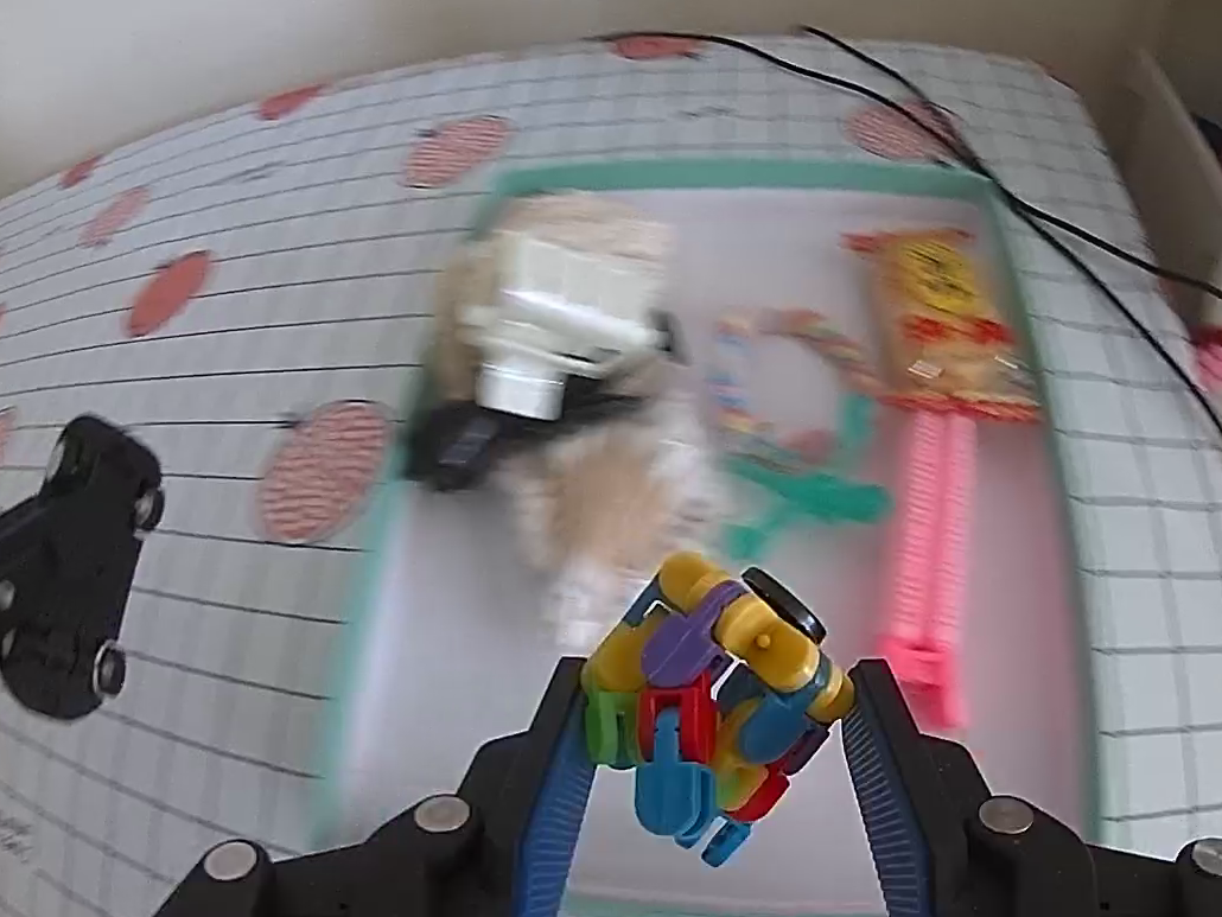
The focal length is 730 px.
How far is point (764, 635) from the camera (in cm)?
10.1
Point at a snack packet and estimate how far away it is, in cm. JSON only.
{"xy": [954, 358], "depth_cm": 24.4}
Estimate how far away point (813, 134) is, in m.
0.364
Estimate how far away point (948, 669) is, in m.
0.200
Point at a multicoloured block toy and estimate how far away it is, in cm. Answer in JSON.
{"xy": [711, 689], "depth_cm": 10.1}
